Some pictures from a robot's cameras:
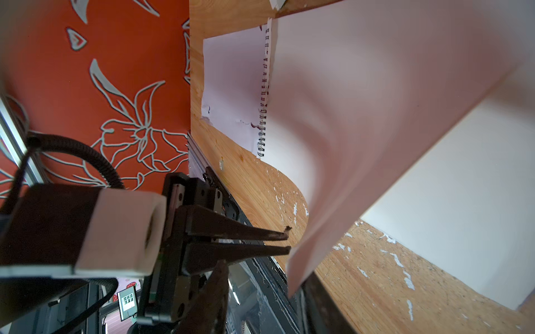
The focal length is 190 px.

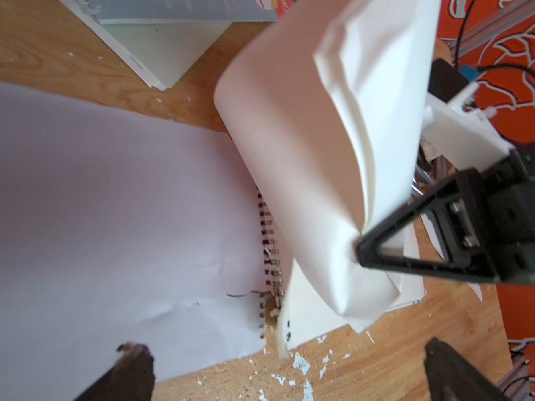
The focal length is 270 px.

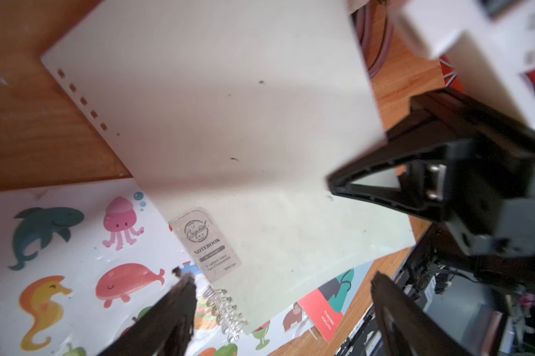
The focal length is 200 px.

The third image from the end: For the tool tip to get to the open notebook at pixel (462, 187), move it 6 inches to the right, 0 inches up and 2 inches forward.
